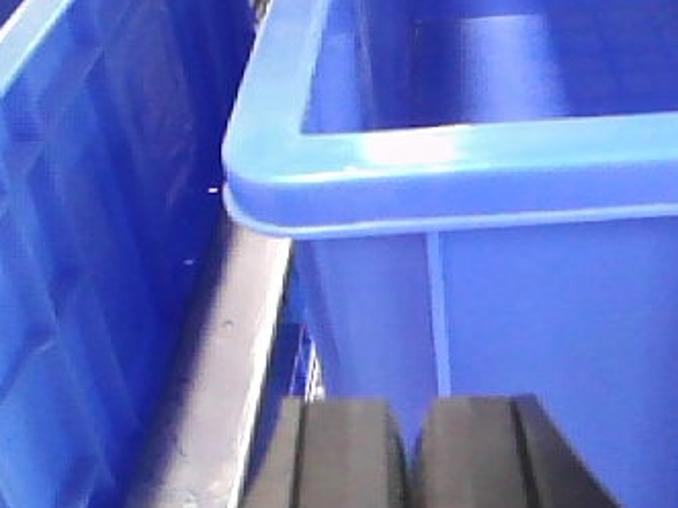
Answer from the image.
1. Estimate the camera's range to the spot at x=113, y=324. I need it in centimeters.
Maybe 35.4 cm.
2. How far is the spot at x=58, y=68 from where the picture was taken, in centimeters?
The spot at x=58, y=68 sits about 31.1 cm away.
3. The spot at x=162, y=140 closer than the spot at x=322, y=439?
nope
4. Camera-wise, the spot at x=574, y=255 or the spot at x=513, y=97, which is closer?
That would be the spot at x=574, y=255.
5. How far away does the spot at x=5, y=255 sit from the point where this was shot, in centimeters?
The depth is 28.0 cm.
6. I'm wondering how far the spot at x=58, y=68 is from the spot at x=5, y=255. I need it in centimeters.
Close to 6.5 cm.
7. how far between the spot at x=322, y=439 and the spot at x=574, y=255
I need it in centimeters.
It's about 13.5 cm.
